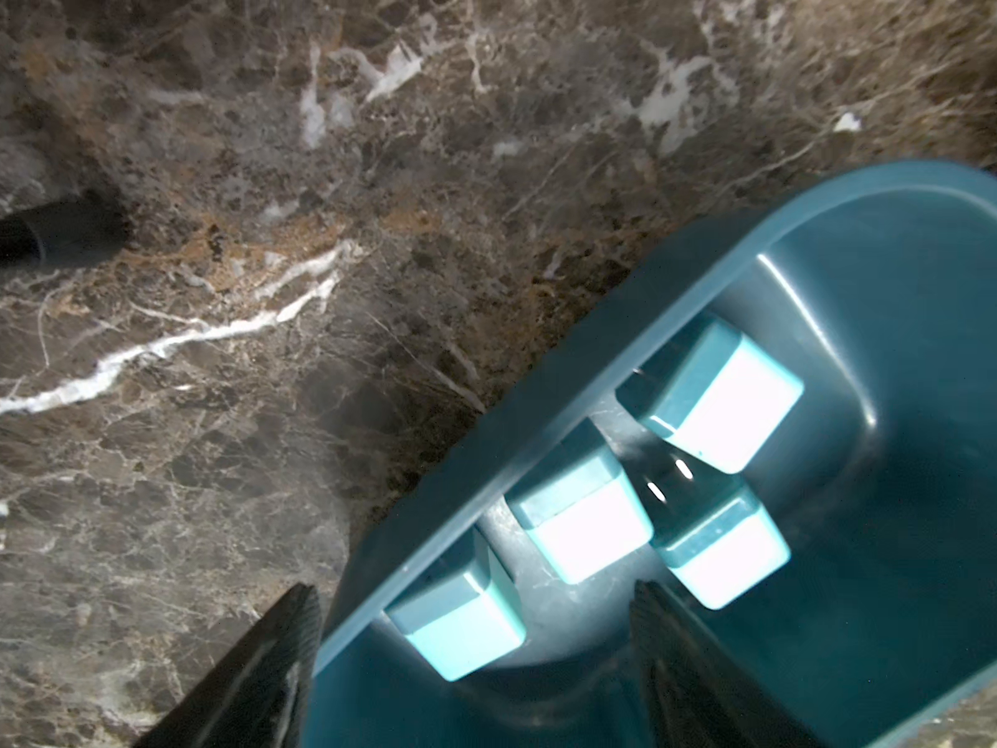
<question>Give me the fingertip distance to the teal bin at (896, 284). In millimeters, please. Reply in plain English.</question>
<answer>Right now, the teal bin at (896, 284) is 155 mm from the gripper tips.</answer>
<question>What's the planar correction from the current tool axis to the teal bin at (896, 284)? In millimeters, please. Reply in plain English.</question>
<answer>Aligning the claw with the teal bin at (896, 284) in gripper coordinates takes 132 mm to the right and 51 mm up.</answer>
